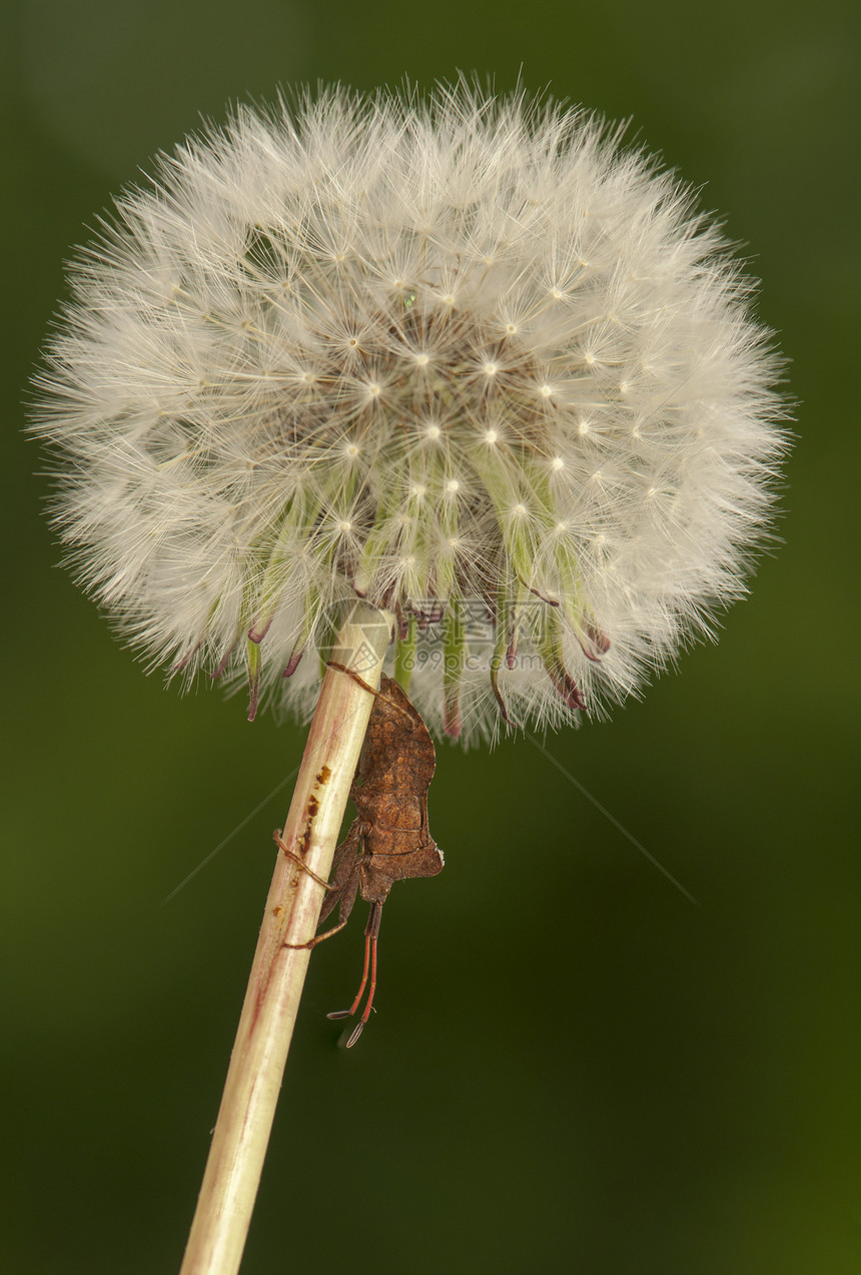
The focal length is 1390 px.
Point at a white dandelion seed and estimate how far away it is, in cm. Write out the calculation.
Position in the image: (396, 356)
Edges: (50, 366), (785, 442)
Size in pixels = √((785 − 50)² + (442 − 366)²) = 739 px
Physical size ≈ 4.5 cm
Distance from the camera = focal length × physical size / size in pixels = 1390 × 4.5 / 739 = 8.5 cm
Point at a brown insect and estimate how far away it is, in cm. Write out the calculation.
Position in the image: (382, 825)
Edges: (348, 1047), (401, 692)
Size in pixels = √((401 − 348)² + (1047 − 692)²) = 359 px
Physical size ≈ 2.1 cm
Distance from the camera = focal length × physical size / size in pixels = 1390 × 2.1 / 359 = 8.1 cm
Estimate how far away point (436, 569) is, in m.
0.080
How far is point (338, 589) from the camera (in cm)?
8.2
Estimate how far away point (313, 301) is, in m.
0.083
